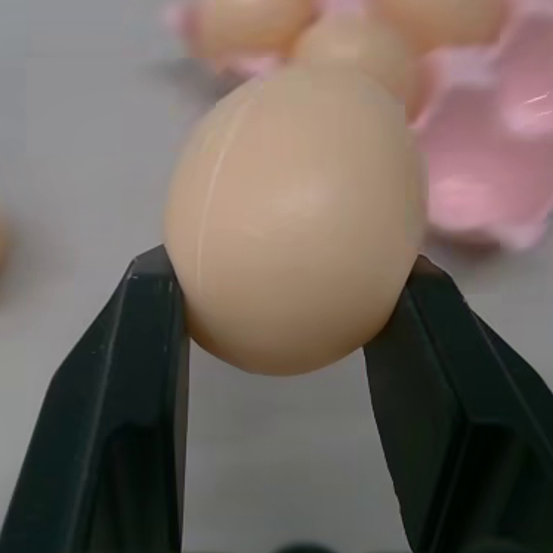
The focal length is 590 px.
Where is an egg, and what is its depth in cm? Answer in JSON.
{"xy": [296, 204], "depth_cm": 7.4}
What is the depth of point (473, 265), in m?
0.170
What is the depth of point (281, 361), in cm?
7.9
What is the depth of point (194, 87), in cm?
21.3
